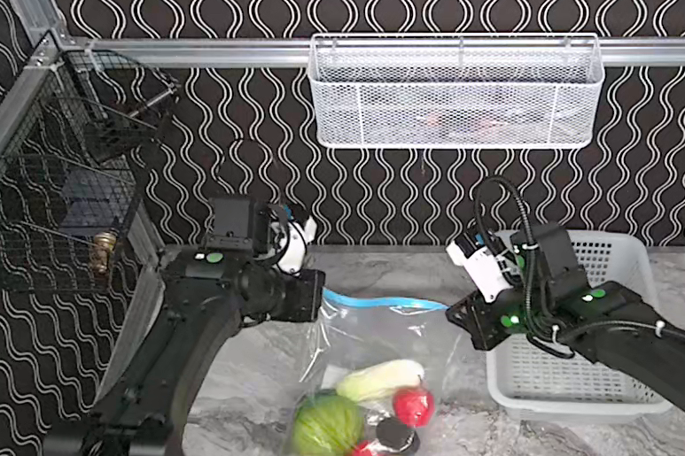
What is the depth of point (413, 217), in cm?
122.5
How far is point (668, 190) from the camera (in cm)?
116.9
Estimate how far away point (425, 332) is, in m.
0.902
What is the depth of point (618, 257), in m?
1.120
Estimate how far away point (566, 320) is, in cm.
68.5
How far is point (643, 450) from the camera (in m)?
0.978
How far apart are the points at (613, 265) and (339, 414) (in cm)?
55.1
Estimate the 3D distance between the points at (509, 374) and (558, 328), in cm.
37.3
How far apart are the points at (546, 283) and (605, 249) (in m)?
0.448
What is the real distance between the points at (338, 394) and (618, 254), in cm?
52.9
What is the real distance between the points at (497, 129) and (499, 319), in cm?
28.5
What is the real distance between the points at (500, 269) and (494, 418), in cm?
29.3
